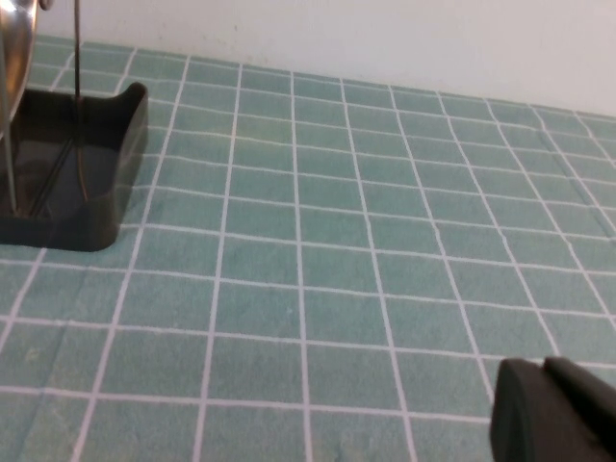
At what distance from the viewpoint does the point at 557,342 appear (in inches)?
13.06

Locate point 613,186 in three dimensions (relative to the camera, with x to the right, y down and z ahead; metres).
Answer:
(0.253, -0.047, 0.485)

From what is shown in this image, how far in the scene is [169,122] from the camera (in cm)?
44.5

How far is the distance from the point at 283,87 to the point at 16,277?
30.2 centimetres

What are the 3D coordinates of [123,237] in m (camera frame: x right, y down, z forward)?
(-0.105, -0.004, 0.338)

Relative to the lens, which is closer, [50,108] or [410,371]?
[410,371]

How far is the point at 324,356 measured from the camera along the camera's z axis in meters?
0.29

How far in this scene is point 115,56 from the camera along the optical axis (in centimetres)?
51.3

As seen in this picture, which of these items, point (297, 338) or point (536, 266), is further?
point (536, 266)

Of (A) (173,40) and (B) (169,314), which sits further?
(A) (173,40)

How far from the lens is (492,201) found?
435 mm

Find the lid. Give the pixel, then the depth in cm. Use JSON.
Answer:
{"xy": [14, 43], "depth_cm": 34.1}

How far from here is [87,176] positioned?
0.38 m

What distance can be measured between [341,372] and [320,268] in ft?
0.25

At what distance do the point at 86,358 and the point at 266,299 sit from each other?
9.5cm

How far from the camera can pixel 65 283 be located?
0.30m

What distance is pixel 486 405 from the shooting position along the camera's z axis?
290 mm

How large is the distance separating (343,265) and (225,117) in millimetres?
182
